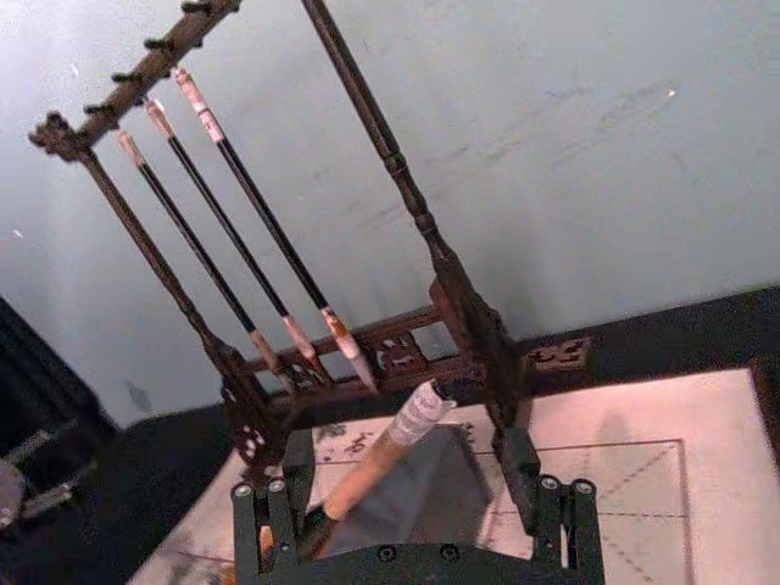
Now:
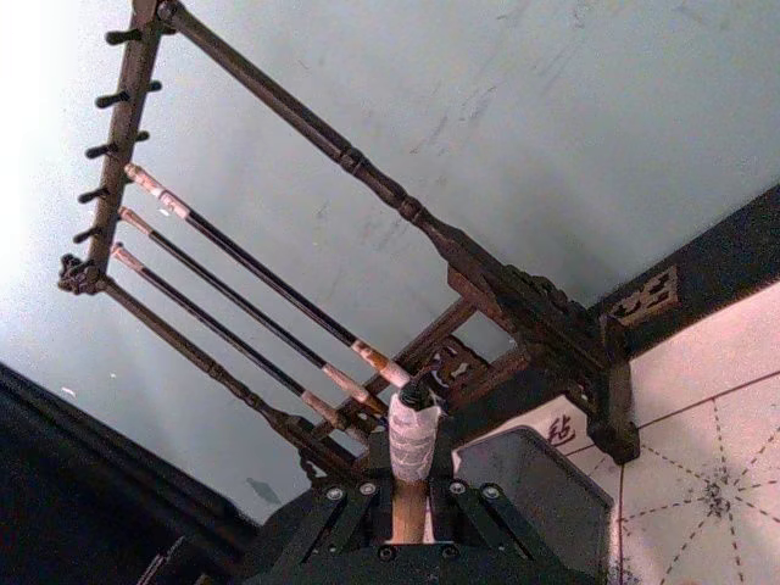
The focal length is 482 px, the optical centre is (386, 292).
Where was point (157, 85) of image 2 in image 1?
[237, 9]
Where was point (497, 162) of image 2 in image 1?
[492, 201]
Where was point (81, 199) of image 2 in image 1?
[114, 78]
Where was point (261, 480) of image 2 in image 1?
[140, 387]
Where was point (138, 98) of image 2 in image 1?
[218, 13]
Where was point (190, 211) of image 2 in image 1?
[224, 138]
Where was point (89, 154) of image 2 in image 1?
[147, 44]
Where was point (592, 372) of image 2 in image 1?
[509, 398]
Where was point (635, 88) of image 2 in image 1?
[619, 194]
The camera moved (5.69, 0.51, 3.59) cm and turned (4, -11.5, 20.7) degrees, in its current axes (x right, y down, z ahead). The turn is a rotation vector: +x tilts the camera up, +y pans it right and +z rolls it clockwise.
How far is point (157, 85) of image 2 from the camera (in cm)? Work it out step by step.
Match in image 1: (237, 9)
Lens distortion: small
With the camera's turn undone = (237, 9) rotated by (-4, 11.5, -20.7) degrees = (264, 114)
Disparity in x = 264 - 157 = 107 px
Pixels from centre = 264 - 386 = -122 px
Depth = (focal length × move right - pixels from centre × move ahead) / disparity = (482 × 5.69 - (-122) × 3.59) / 107 = (2742.58 - (-437.98)) / 107 = 3180.56 / 107 = 29.7 cm
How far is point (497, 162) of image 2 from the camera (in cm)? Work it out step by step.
Match in image 1: (492, 201)
Lens distortion: small
With the camera's turn undone = (492, 201) rotated by (-4, 11.5, -20.7) degrees = (559, 180)
Disparity in x = 559 - 497 = 62 px
Pixels from centre = 559 - 386 = 173 px
Depth = (focal length × move right - pixels from centre × move ahead) / disparity = (482 × 5.69 - 173 × 3.59) / 62 = (2742.58 - 621.07) / 62 = 2121.51 / 62 = 34.2 cm
